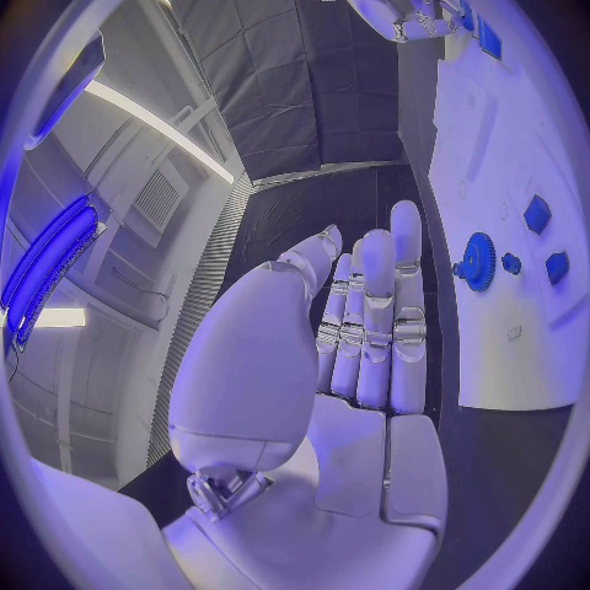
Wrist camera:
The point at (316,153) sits 42.9 inches from the camera.
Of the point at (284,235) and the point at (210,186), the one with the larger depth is the point at (210,186).
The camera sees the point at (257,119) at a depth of 36.0 inches.
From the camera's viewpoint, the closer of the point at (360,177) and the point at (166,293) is the point at (360,177).
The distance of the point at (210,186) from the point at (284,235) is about 62.4 inches.
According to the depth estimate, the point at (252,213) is 48.8 inches from the camera.
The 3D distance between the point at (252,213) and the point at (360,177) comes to 33.4 inches.
